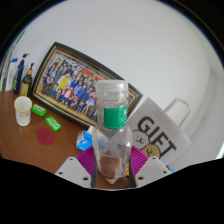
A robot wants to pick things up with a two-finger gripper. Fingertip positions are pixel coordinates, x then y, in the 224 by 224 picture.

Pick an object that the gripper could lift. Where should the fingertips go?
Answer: [[44, 126], [55, 119]]

